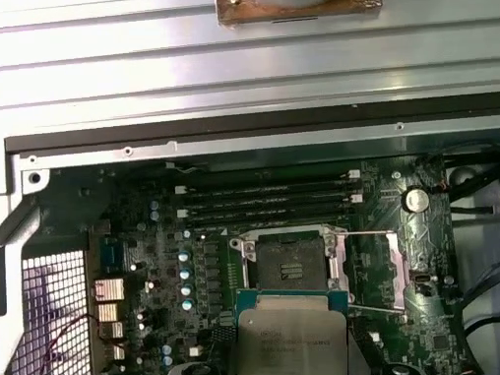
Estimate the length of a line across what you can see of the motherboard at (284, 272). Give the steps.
True span ≈ 30.1 cm
Opposite edges: (98, 277), (456, 269)
Span in the image = √((456 - 98)² + (277 - 269)²) = 358 px
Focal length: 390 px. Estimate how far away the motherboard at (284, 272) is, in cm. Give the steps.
Depth = focal length · true span / span in the image = 390 · 30.1 / 358 = 32.8 cm
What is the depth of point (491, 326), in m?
0.345
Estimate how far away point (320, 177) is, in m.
0.341
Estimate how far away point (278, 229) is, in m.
0.340
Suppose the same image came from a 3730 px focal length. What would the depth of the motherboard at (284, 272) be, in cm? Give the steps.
Depth = focal length · true span / span in the image = 3730 · 30.1 / 358 = 313.6 cm
